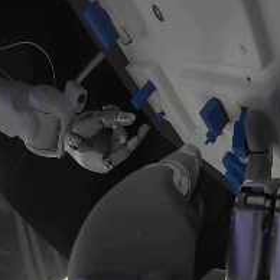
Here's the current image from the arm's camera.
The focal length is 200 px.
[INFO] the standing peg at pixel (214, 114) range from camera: 6.2 inches
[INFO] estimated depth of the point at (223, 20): 3.5 inches
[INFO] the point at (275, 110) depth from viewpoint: 3.9 inches
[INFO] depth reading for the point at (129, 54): 14.3 inches
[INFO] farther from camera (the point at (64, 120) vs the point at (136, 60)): the point at (64, 120)
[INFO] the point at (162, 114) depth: 14.3 inches
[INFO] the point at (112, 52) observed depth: 21.6 inches
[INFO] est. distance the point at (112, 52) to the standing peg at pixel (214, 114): 17.9 inches
